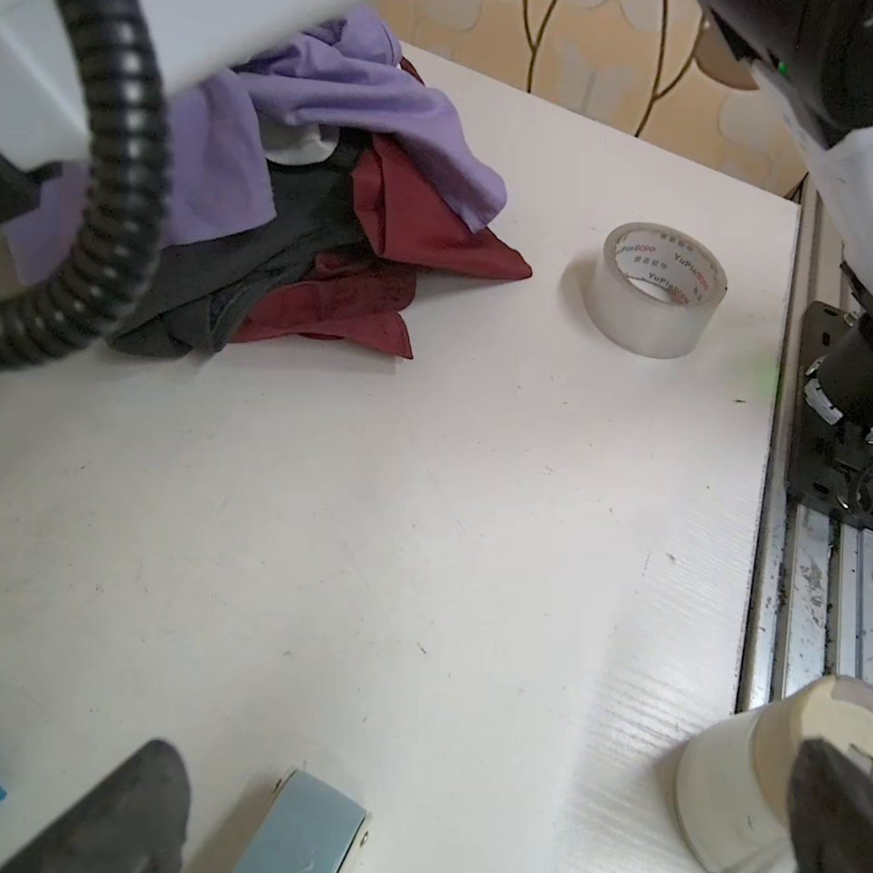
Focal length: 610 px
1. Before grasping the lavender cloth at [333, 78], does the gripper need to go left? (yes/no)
Yes.
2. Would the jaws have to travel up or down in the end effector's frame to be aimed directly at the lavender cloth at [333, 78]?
Up.
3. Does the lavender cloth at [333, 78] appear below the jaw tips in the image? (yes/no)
No.
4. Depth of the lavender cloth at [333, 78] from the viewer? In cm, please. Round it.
41 cm.
